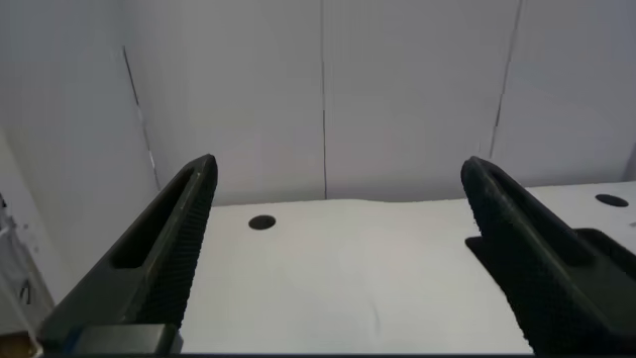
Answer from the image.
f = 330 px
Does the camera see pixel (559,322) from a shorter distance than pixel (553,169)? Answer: yes
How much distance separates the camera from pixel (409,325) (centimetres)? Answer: 45.9 centimeters
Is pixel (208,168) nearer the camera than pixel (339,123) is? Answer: yes
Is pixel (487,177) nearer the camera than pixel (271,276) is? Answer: yes
